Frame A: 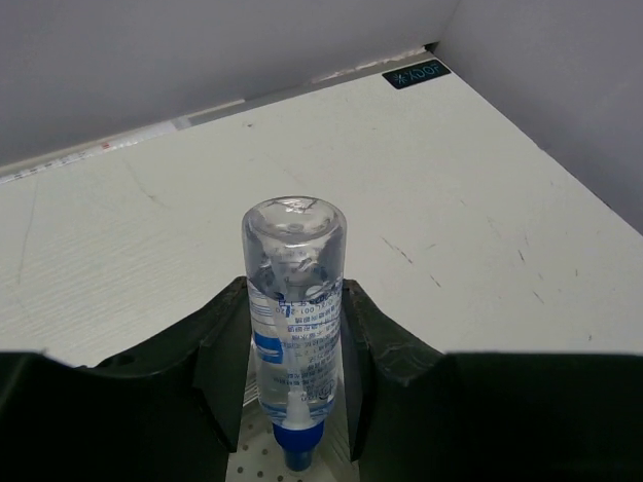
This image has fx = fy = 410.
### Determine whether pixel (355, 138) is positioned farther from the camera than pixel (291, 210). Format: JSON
{"value": true}

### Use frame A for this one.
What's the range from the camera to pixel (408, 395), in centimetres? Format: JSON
{"value_cm": 4.5}

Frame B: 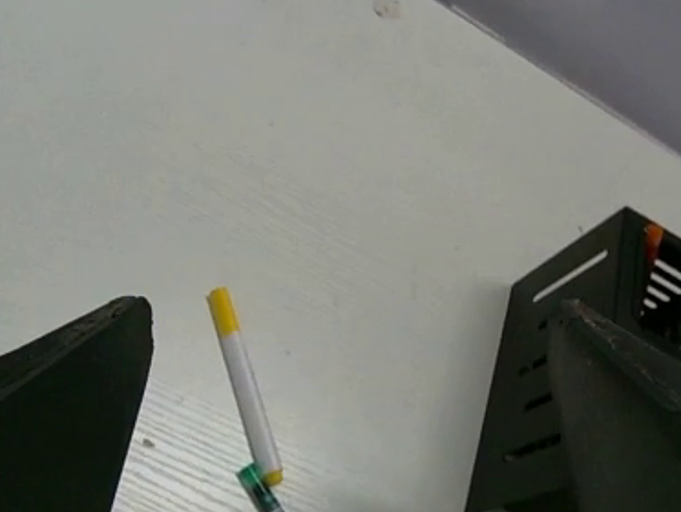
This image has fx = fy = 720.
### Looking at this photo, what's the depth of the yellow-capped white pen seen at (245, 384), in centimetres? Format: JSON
{"value_cm": 43.3}

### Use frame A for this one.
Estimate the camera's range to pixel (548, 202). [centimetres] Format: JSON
{"value_cm": 46.2}

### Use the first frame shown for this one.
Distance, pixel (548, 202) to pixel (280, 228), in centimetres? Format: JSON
{"value_cm": 42.9}

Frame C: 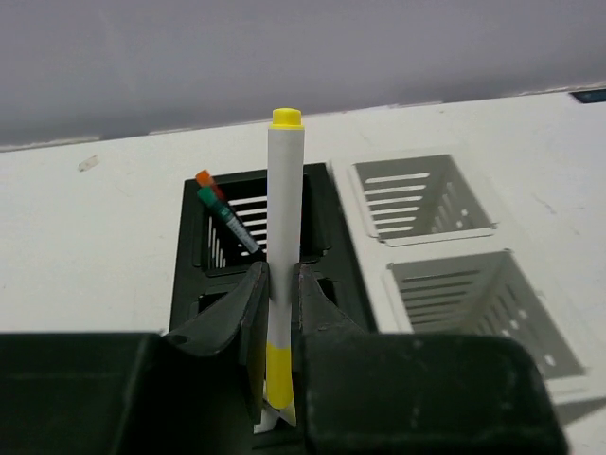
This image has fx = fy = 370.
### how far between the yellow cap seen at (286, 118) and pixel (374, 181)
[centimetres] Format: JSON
{"value_cm": 16.6}

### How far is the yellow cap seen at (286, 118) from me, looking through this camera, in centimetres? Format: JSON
{"value_cm": 13.8}

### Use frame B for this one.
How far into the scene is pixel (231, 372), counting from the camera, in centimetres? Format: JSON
{"value_cm": 43.8}

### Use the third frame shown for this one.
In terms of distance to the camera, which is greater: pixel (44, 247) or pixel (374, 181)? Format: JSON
{"value": "pixel (44, 247)"}

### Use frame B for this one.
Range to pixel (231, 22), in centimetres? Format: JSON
{"value_cm": 56.4}

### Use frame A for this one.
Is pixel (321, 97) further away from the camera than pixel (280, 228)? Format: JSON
{"value": true}

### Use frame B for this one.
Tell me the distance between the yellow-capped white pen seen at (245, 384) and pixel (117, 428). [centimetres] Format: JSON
{"value_cm": 30.3}

